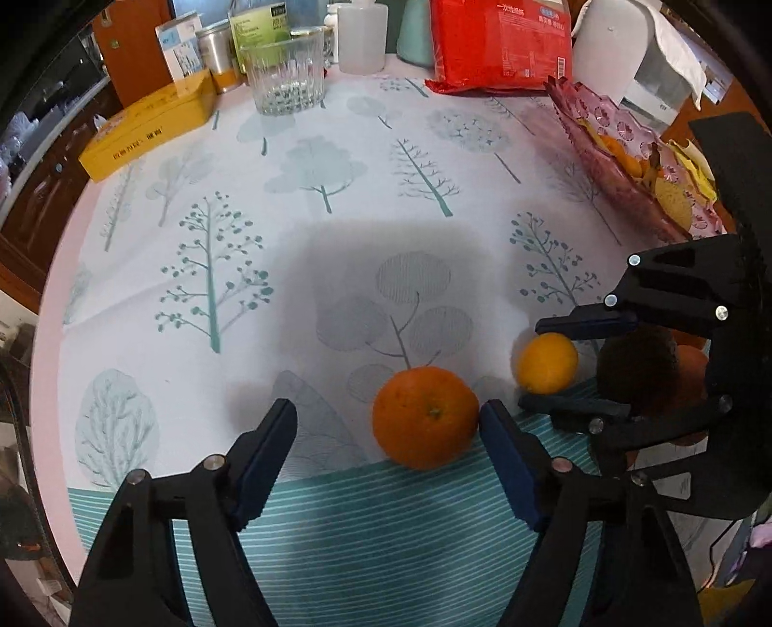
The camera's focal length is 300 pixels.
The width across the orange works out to 0.04 meters.
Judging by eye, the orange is 0.11 meters from the camera.
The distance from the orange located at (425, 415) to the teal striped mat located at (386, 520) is 0.06 meters.
